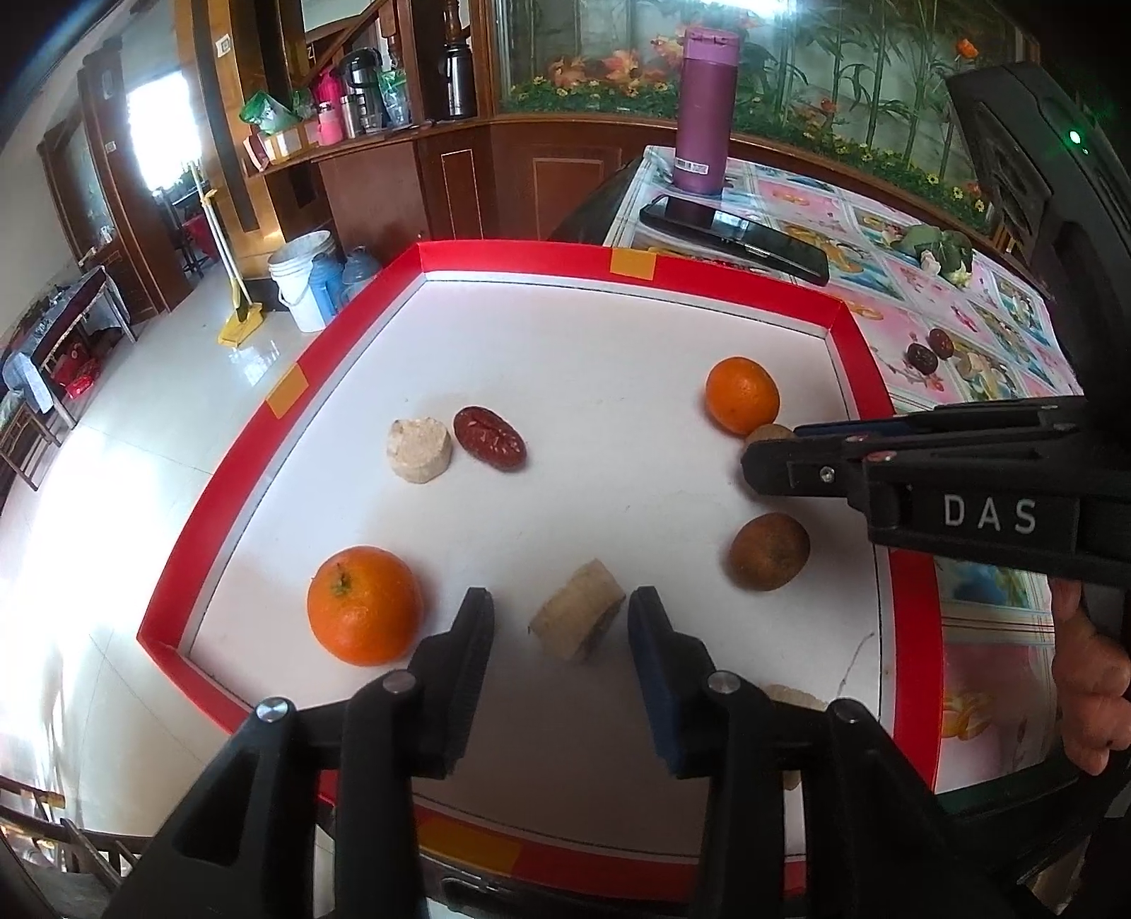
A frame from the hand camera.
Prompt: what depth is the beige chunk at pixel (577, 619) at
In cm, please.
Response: 10.8 centimetres or so.

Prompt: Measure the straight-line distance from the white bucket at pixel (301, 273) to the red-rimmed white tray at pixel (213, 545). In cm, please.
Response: Somewhere around 164.8 centimetres.

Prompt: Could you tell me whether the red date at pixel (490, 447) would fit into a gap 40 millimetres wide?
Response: yes

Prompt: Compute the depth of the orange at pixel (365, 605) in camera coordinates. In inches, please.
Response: 4.0 inches, roughly.

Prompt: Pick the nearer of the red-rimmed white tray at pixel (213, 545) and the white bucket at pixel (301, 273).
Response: I'd say the red-rimmed white tray.

